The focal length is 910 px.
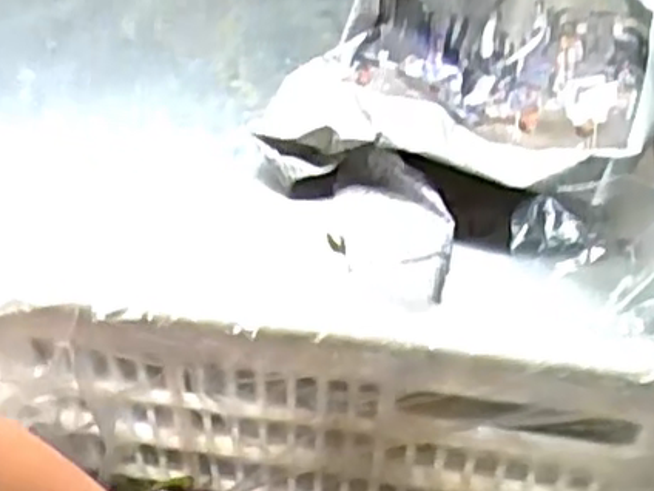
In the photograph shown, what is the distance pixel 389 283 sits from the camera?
0.524 metres

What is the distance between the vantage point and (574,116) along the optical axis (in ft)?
1.815

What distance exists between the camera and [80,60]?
0.654 metres

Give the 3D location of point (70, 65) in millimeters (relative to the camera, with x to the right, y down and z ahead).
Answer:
(-190, -133, 654)

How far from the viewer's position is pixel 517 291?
1.728 ft

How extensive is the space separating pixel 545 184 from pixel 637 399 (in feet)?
0.552

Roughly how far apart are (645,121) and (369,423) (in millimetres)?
245

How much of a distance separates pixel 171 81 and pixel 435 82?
0.189 metres

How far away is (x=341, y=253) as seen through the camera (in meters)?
0.539

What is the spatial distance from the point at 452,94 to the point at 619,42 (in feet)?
0.320

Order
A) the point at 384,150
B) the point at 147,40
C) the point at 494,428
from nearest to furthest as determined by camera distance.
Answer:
the point at 494,428 < the point at 384,150 < the point at 147,40

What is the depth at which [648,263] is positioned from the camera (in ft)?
1.661

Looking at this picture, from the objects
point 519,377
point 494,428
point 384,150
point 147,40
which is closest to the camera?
point 519,377

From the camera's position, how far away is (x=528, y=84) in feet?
1.875

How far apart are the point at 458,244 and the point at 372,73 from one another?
0.128m

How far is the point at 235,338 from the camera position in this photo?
0.385 metres

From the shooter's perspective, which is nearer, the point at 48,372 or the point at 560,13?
the point at 48,372

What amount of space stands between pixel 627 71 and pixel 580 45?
0.101 ft

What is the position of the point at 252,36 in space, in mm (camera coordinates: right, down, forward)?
(-59, -159, 696)

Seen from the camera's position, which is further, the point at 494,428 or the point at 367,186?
the point at 367,186

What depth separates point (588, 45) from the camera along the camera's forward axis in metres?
0.566

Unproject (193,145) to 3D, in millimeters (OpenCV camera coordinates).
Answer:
(-93, -68, 621)

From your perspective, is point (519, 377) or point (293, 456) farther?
point (293, 456)
